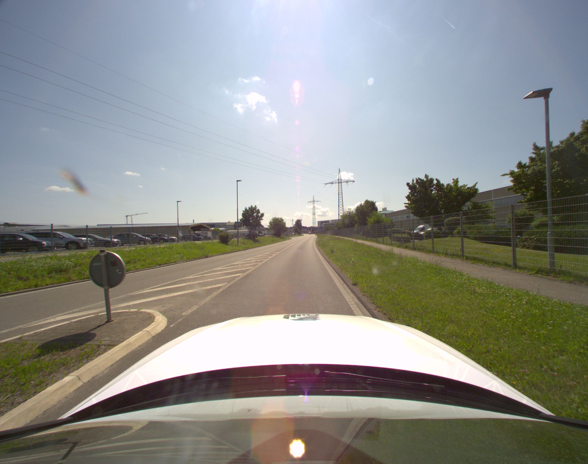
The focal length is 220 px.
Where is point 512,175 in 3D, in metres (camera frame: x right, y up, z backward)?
(16.26, 4.11, -16.67)

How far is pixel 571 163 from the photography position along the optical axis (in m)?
14.4

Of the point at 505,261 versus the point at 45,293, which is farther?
the point at 505,261

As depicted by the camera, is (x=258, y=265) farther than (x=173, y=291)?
Yes

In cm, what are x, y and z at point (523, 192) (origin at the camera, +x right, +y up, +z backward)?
(1989, 336, -1943)

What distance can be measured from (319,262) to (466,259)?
20.9 ft

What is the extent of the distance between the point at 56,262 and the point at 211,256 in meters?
8.17

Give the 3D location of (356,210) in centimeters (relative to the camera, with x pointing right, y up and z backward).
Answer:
(1508, 507, -5643)

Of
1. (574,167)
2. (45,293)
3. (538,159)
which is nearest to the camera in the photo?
(45,293)

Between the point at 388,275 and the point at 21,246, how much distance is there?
23824mm

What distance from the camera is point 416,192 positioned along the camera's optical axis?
94.4 feet

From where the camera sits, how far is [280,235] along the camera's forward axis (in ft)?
247

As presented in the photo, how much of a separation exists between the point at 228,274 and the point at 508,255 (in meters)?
11.0

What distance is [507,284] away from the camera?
4.91 m

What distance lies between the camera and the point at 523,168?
16.4 m

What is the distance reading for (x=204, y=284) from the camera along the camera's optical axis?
681cm

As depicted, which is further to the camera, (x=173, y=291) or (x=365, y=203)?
(x=365, y=203)

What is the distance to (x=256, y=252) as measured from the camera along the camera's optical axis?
61.8 ft

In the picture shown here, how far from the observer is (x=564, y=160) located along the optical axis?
14573 mm

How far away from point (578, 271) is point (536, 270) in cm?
74

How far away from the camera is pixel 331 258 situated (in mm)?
11347

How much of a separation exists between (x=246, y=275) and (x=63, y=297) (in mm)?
4873

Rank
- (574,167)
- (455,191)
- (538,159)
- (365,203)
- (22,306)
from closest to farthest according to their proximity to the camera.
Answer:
(22,306) < (574,167) < (538,159) < (455,191) < (365,203)
